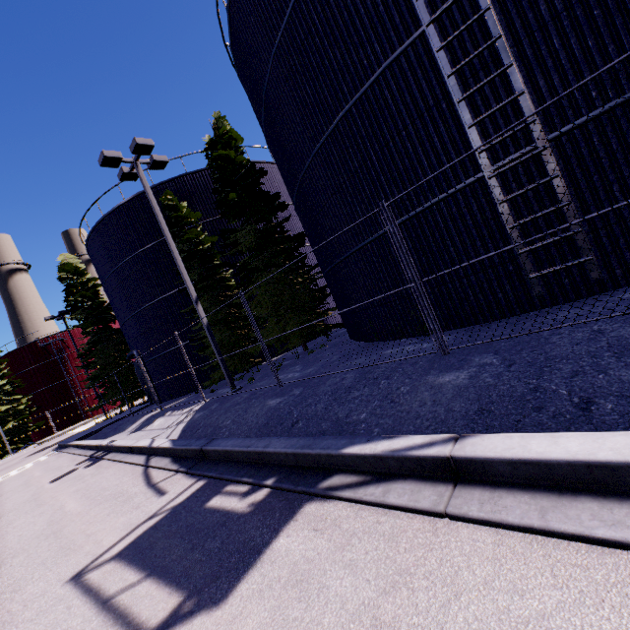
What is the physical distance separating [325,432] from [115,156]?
1250 centimetres

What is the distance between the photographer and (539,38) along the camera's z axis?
5.38 metres

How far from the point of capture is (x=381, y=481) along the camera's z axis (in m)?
3.13

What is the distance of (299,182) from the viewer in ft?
35.7

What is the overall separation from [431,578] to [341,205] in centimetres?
867

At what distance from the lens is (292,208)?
71.8 ft

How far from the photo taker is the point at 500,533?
2160 millimetres

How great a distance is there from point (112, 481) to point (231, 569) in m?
6.37

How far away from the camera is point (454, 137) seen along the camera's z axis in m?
6.43

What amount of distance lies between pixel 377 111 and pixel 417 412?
6697 millimetres

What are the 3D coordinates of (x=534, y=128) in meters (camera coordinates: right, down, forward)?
(3.79, -3.23, 5.45)

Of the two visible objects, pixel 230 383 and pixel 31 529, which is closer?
pixel 31 529

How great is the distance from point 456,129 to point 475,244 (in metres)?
2.35

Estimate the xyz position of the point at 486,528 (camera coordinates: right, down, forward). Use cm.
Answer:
(122, 152, 224)

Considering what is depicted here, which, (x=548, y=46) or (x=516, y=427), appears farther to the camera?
(x=548, y=46)

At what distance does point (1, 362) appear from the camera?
39.0 metres

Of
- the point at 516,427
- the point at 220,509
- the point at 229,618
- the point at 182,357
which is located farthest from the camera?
the point at 182,357

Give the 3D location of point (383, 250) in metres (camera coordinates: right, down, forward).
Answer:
(1.84, -1.74, 8.48)

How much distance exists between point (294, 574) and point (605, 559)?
6.84 feet

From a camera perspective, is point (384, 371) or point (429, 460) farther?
point (384, 371)

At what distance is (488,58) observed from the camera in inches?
227

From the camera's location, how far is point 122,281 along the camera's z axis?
2014 centimetres

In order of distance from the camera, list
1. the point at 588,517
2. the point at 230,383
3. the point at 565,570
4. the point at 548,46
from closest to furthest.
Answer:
the point at 565,570 → the point at 588,517 → the point at 548,46 → the point at 230,383
